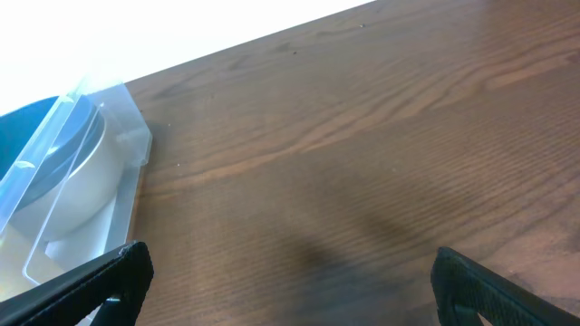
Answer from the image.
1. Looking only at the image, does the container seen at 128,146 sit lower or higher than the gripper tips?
Higher
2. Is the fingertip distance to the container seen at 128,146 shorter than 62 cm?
Yes
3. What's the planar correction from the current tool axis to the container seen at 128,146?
Left by 19.9 cm; down by 6.2 cm
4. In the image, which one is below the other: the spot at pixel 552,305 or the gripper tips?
The spot at pixel 552,305
